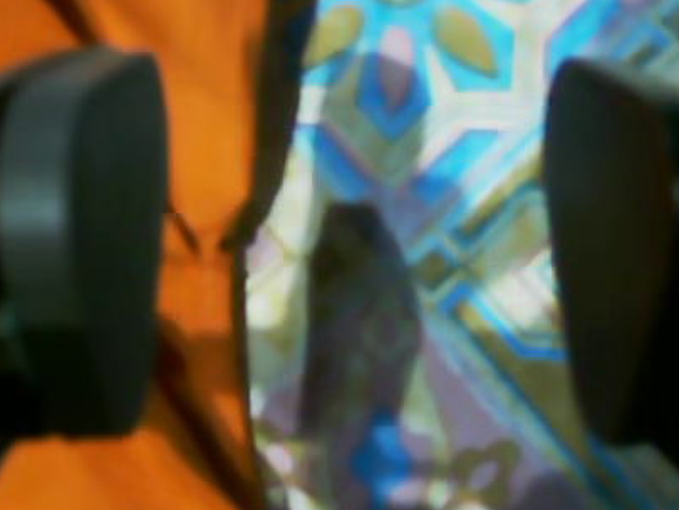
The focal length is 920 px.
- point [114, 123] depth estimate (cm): 9.1
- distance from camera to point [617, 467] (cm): 19.5
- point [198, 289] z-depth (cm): 19.6
